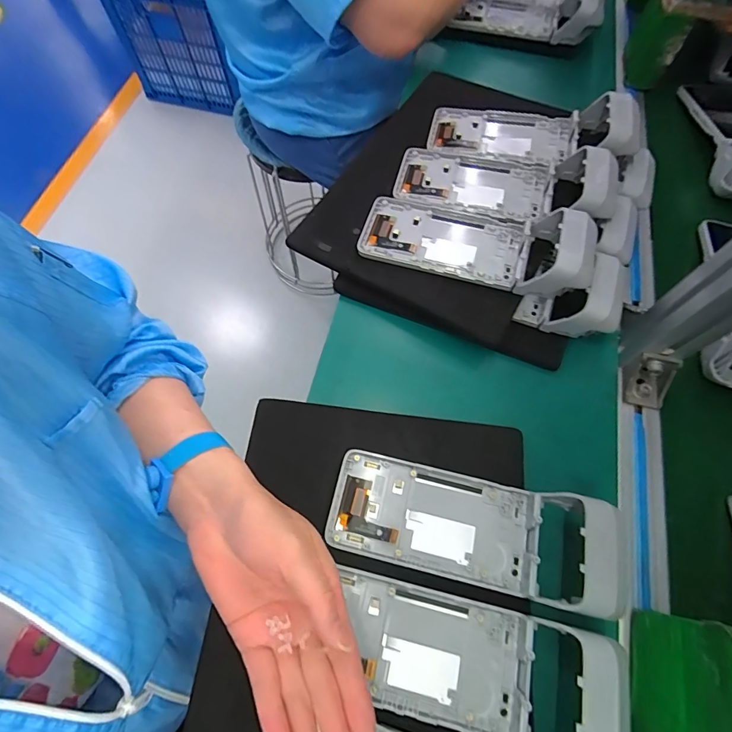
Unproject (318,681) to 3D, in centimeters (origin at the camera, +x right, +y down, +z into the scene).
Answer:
(-2.9, 19.6, 25.6)

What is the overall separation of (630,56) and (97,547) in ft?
2.525

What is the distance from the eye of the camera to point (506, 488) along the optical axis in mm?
352

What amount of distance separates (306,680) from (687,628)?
24.9 cm

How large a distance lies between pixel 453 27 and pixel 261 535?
71.1 cm

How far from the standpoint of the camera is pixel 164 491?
0.307 m

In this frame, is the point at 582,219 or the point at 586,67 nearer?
the point at 582,219

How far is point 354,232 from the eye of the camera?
1.458 feet

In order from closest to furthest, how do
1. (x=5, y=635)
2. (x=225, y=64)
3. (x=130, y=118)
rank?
(x=5, y=635) → (x=225, y=64) → (x=130, y=118)

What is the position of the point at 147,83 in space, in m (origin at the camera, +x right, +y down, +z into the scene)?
(-0.726, -0.939, 1.372)

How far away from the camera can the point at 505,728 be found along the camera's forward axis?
0.287 meters

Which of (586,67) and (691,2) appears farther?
(586,67)

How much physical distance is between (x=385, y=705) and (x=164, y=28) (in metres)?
1.650

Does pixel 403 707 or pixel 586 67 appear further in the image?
pixel 586 67

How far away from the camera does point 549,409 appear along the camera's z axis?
0.420 m

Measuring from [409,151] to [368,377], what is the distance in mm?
261

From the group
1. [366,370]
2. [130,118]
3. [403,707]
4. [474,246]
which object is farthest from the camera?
[130,118]

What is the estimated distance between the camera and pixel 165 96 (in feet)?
4.629

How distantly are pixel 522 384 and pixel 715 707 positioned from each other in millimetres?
261

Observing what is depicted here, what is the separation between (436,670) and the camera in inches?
11.89

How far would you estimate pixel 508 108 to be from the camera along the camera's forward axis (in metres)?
0.496

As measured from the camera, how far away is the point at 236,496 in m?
0.282

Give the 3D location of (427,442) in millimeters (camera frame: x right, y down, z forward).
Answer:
(57, 70, 378)
